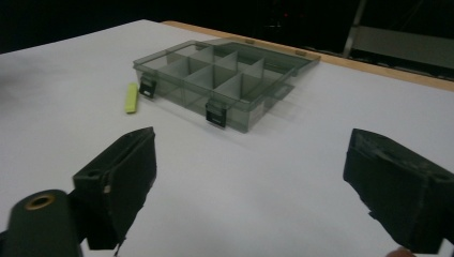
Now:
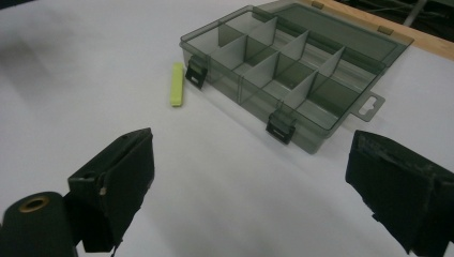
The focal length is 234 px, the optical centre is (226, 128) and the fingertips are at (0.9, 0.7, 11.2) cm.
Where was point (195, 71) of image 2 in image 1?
[146, 84]
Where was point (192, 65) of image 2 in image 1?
[143, 81]
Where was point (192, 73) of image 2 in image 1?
[144, 87]
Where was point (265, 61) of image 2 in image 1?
[202, 70]
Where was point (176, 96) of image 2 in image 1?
[129, 104]
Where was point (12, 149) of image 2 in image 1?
out of view
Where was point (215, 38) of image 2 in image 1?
[165, 64]
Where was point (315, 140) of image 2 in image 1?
[244, 121]
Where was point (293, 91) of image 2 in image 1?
[223, 85]
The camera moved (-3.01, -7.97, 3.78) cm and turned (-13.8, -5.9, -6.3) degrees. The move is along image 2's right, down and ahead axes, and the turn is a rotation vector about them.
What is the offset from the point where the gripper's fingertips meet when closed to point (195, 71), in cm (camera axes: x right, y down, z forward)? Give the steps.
Match in image 1: (146, 84)
Lens distortion: small
Without the rotation = (146, 84) rotated by (13.8, 5.9, 6.3) degrees = (175, 16)
Disparity in y = 16 - 71 = -55 px
Pixels from centre = 16 - 128 = -112 px
Depth = (focal length * move down - pixels from centre * move ahead) / disparity = (234 * (-7.97) - (-112) * 3.78) / (-55) = (-1864.98 - (-423.36)) / (-55) = -1441.62 / (-55) = 26.2 cm
Right of the camera = (x - centre x) * depth / focal length = (195 - 226) * 26.2 / 234 = -3.5 cm
Down from the camera = (y - centre y) * depth / focal length = (71 - 128) * 26.2 / 234 = -6.4 cm
From the fingertips = (right, down, depth) - fingertips = (-3.5, -6.4, 26.2) - (0.9, 0.7, 11.2) = (-4.4, -7.1, 15.0) cm
Between the fingers? no
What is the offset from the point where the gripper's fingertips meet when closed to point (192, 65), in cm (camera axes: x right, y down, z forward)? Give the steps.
Match in image 1: (143, 81)
Lens distortion: small
Without the rotation = (143, 81) rotated by (13.8, 5.9, 6.3) degrees = (173, 12)
Disparity in y = 12 - 65 = -53 px
Pixels from centre = 12 - 128 = -116 px
Depth = (focal length * move down - pixels from centre * move ahead) / disparity = (234 * (-7.97) - (-116) * 3.78) / (-53) = (-1864.98 - (-438.48)) / (-53) = -1426.5 / (-53) = 26.9 cm
Right of the camera = (x - centre x) * depth / focal length = (192 - 226) * 26.9 / 234 = -3.9 cm
Down from the camera = (y - centre y) * depth / focal length = (65 - 128) * 26.9 / 234 = -7.2 cm
From the fingertips = (right, down, depth) - fingertips = (-3.9, -7.2, 26.9) - (0.9, 0.7, 11.2) = (-4.8, -7.9, 15.7) cm
Between the fingers? no
